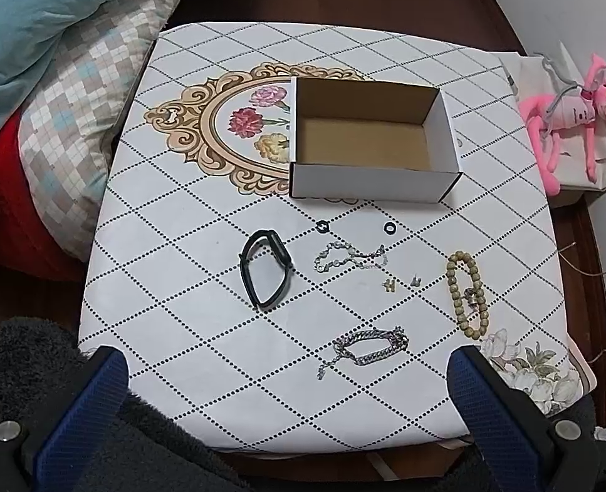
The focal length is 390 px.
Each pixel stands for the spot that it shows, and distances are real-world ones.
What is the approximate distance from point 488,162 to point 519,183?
5.2 cm

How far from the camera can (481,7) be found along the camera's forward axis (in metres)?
1.32

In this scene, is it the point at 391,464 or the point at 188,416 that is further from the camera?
the point at 391,464

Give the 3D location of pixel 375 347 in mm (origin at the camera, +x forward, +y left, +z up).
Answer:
(373, -73, -102)

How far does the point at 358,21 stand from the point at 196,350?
127.2 centimetres

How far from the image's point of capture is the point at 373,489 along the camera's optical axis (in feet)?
1.17

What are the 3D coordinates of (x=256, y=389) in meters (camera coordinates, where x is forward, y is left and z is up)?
(0.352, 0.044, -0.139)

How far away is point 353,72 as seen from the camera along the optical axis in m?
0.50

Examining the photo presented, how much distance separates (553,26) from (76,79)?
1.32 metres

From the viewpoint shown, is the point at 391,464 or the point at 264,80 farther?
the point at 391,464

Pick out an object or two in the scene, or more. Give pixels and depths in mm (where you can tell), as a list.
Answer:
- thin silver chain [350,256]
- silver link bracelet [368,347]
- table [190,343]: 362 mm
- black band [265,269]
- wooden bead bracelet [467,293]

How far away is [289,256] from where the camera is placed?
15.45 inches

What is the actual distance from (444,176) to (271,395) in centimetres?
28.0

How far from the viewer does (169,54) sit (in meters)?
0.50

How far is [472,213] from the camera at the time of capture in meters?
0.43

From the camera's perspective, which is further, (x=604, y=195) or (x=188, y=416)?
(x=604, y=195)

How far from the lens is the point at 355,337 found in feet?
1.23

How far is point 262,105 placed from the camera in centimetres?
47.0
